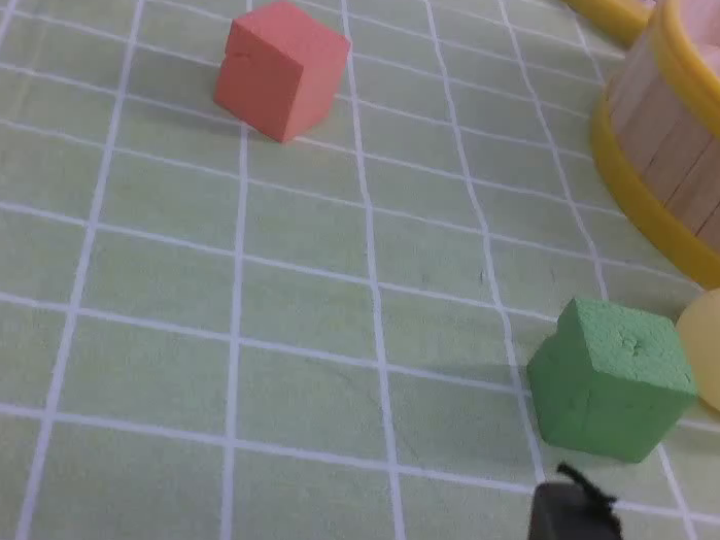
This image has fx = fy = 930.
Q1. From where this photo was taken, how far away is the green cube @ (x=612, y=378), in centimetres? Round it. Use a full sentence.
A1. Looking through the camera, the green cube @ (x=612, y=378) is about 27 centimetres away.

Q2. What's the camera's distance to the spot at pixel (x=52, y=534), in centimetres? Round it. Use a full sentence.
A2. The depth of the spot at pixel (x=52, y=534) is 20 centimetres.

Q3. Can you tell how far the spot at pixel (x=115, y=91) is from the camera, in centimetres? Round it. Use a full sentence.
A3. The spot at pixel (x=115, y=91) sits 35 centimetres from the camera.

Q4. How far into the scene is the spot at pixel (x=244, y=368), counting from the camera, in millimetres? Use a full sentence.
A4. The spot at pixel (x=244, y=368) is at a depth of 263 millimetres.

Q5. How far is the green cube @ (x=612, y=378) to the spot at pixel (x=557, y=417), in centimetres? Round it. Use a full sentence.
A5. The straight-line distance between the green cube @ (x=612, y=378) and the spot at pixel (x=557, y=417) is 2 centimetres.

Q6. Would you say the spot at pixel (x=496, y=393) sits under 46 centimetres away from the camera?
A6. Yes

